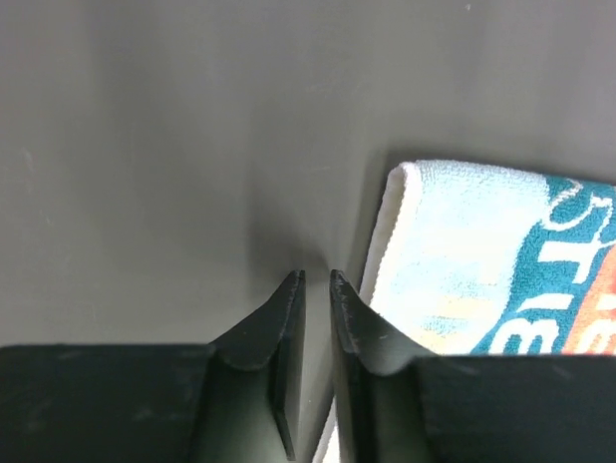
Q1. what is distance of point (345, 121) to the camera
Reply in plain English.
A1. Somewhere near 13.9 centimeters.

Q2. Can you tell how far point (271, 414) is from the camera? Reply in plain English.
A2. Its depth is about 5.9 centimeters.

Q3. Which is the more faraway one, point (486, 297) or point (146, 76)? Reply in plain English.
A3. The more distant is point (486, 297).

Q4. What's the depth of point (590, 307) in this frame? Reply in plain English.
A4. The depth is 19.6 centimeters.

Q5. Give the depth of point (414, 230) relative to the camera. Reply in plain English.
A5. Depth: 14.7 centimeters.

